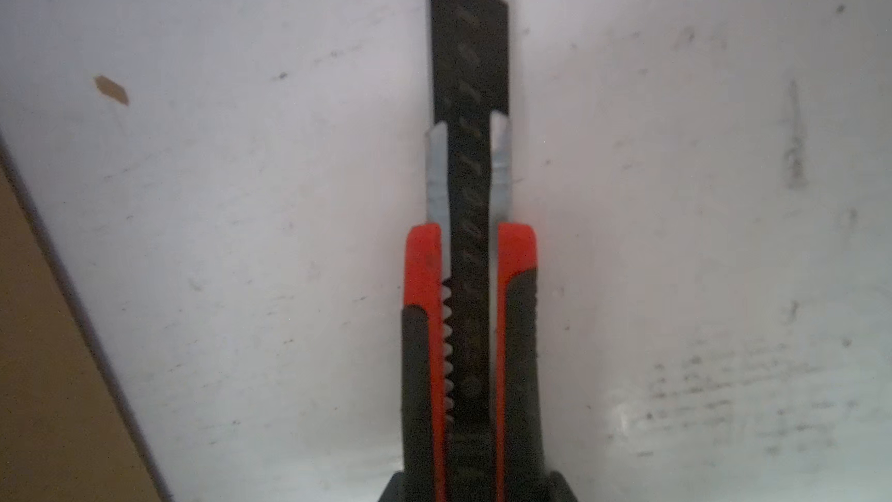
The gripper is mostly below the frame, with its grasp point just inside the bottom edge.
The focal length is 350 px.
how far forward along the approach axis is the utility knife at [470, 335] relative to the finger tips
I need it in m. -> 0.005 m.
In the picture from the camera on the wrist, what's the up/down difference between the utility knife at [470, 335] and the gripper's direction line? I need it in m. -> Up 0.043 m.
